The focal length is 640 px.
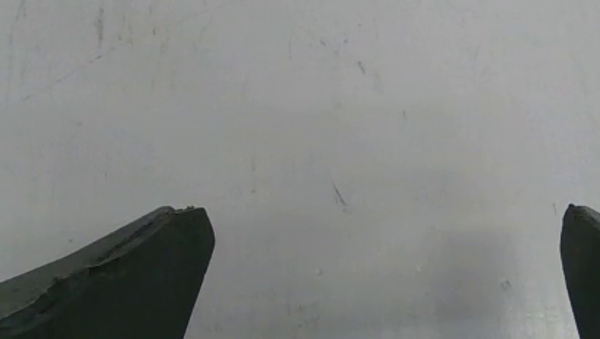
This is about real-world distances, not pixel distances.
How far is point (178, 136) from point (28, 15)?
7.4 centimetres

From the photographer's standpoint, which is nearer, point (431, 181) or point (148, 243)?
point (148, 243)

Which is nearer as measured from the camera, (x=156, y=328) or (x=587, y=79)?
(x=156, y=328)

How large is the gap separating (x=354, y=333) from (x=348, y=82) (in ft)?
0.276

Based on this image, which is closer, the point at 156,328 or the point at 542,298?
the point at 156,328

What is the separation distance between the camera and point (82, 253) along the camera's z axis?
116 millimetres

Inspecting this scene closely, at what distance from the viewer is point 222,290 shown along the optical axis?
207mm

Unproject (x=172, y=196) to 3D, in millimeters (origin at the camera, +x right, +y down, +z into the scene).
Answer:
(-41, 9, 216)

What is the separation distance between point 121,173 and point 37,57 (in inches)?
2.14

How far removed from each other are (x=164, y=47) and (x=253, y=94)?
1.46 inches

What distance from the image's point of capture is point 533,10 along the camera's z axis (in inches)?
8.68

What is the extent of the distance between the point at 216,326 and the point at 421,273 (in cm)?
6.6

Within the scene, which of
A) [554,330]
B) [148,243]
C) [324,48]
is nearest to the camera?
[148,243]

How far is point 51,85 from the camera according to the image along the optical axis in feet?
0.758

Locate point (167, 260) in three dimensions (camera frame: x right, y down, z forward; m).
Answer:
(-0.027, 0.018, 0.134)

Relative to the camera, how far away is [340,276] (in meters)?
0.204

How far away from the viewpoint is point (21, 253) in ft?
0.709

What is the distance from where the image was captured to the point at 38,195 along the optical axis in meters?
0.221

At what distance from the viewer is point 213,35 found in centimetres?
23.0

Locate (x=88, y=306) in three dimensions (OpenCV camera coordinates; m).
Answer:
(-0.031, 0.020, 0.101)

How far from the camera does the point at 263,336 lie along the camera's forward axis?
202mm

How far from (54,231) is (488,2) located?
16.8 cm

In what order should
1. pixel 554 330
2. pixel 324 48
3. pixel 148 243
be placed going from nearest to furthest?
1. pixel 148 243
2. pixel 554 330
3. pixel 324 48
